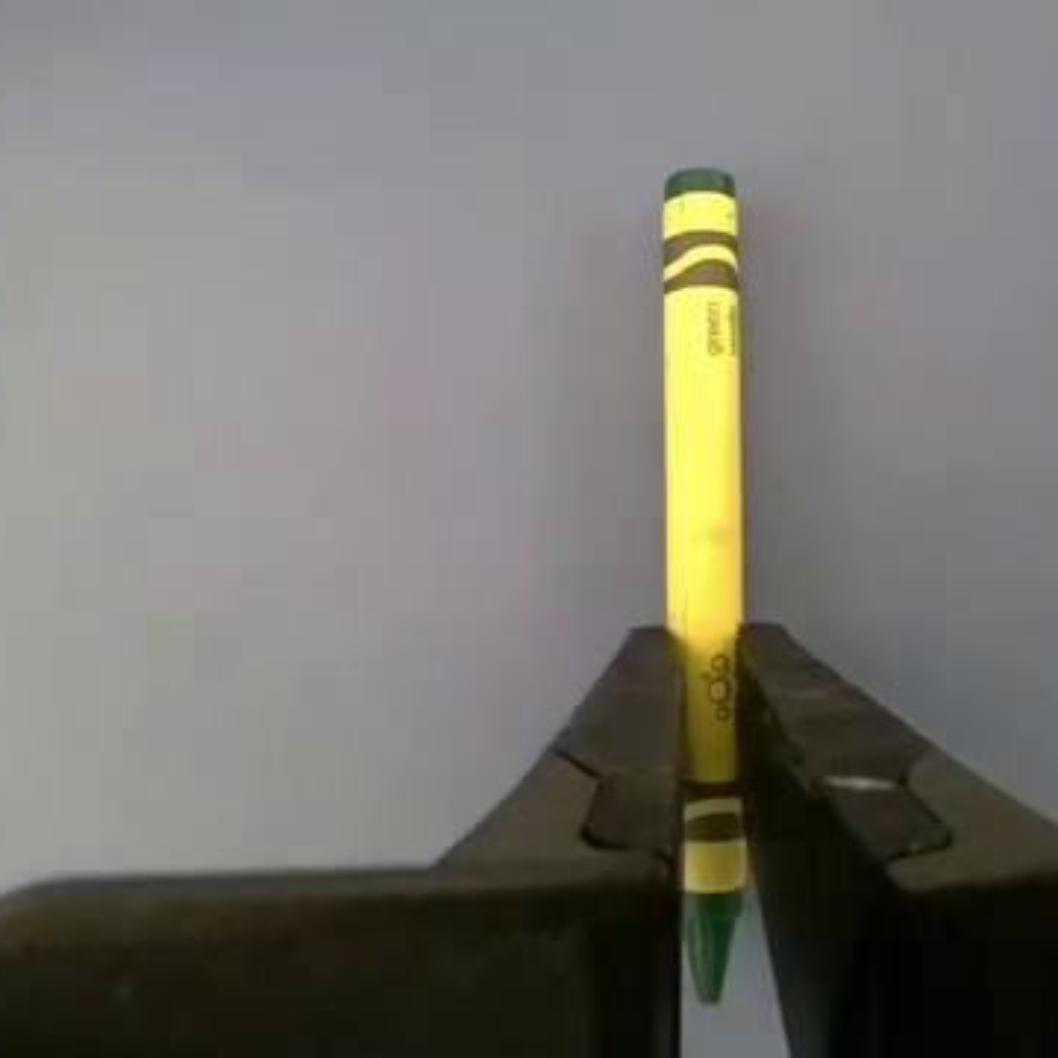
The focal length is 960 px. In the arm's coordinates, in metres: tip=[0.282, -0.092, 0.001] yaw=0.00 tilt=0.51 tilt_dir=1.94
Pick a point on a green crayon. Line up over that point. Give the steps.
Green crayon: pixel (700, 504)
Where the gripper would land: (714, 691)
Gap right in the picture ~ 0.001 m
Gap up in the picture ~ 0.021 m
Picture right, in the arm's axes = (cos(yaw), sin(yaw)) = (cos(0.00), sin(0.00)) = (1.000, 0.000)
Picture up, in the arm's axes = (-sin(yaw), cos(yaw)) = (0.000, 1.000)
Move = gap right * picture right + gap up * picture up = 0.001 * (1.000, 0.000) + 0.021 * (0.000, 1.000) = (0.001, 0.021) m
Goal = tip + move = (0.282, -0.092) + (0.001, 0.021) = (0.283, -0.071) m
Length of the move = sqrt(0.001**2 + 0.021**2) = 0.021 m
Lined up before moving (within 0.02 m)? 0.021 >= 0.02, so no
